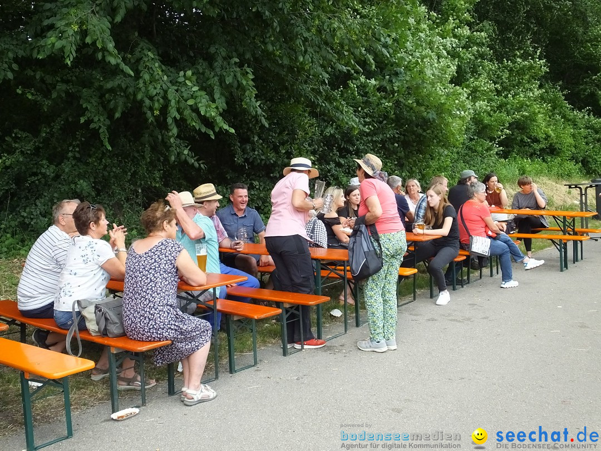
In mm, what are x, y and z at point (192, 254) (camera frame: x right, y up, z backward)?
(-1015, -275, -5945)

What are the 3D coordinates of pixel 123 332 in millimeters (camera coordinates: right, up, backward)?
(-1253, -757, -4457)

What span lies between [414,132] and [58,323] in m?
10.9

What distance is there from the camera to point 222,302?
5496mm

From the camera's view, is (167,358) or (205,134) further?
(205,134)

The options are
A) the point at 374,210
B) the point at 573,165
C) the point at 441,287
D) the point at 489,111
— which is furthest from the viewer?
the point at 573,165

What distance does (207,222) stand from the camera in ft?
19.7

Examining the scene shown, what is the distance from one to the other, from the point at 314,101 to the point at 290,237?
19.2 feet

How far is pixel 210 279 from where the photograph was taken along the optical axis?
501 cm

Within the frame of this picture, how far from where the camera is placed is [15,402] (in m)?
4.57

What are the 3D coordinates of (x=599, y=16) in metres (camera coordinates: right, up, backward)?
(13.47, 9.38, -28.39)

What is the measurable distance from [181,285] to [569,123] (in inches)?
969

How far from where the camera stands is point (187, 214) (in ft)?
20.2

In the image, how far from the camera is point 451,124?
45.6ft

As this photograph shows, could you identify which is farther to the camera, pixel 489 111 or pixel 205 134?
pixel 489 111

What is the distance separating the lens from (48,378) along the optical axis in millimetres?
3602

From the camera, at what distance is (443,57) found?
16828 millimetres

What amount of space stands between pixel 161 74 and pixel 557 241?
28.7ft

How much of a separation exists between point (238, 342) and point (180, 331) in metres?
1.64

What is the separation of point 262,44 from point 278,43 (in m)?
0.26

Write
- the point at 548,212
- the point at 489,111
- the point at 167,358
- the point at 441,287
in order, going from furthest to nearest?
1. the point at 489,111
2. the point at 548,212
3. the point at 441,287
4. the point at 167,358

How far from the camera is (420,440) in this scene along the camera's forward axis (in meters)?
3.70

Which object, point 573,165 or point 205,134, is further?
point 573,165
